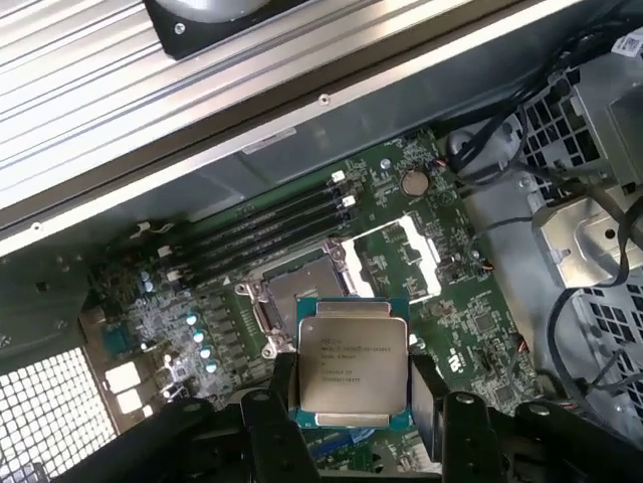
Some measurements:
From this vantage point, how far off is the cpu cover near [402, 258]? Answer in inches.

~12 inches

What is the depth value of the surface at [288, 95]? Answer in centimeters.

~17 centimeters

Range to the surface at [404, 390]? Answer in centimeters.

~15 centimeters

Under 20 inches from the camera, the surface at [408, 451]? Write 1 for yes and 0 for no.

1

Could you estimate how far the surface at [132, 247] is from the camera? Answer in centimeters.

~31 centimeters

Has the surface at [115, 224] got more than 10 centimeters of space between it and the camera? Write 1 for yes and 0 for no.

1

